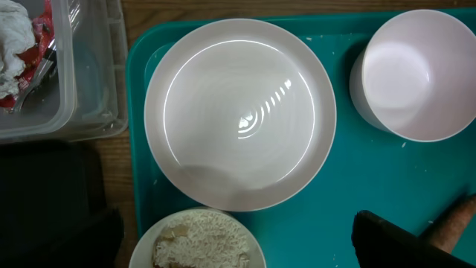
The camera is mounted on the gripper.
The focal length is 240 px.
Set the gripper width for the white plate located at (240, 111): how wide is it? 185 mm
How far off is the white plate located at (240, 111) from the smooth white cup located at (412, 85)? 189 mm
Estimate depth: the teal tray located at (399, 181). 264 mm
